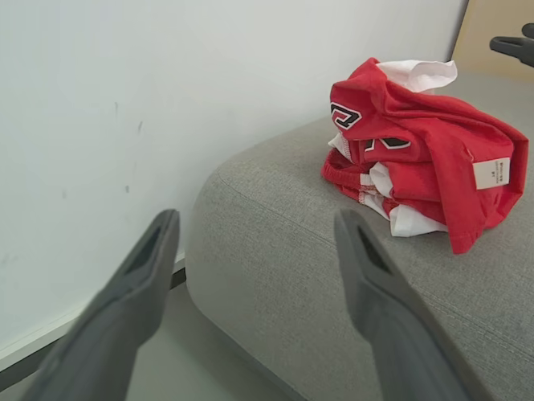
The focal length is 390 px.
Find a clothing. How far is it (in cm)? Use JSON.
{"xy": [426, 161], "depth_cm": 37.8}
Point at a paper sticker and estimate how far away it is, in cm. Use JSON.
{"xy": [495, 169], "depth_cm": 35.9}
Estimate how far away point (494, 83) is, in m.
1.011
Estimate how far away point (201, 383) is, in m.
0.604
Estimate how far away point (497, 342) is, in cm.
34.0
